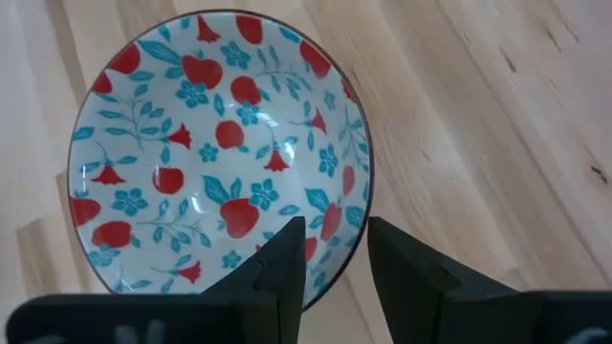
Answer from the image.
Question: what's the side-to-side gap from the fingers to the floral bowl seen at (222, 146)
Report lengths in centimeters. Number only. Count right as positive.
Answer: -5.5

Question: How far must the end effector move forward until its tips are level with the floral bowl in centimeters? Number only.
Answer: 6.1

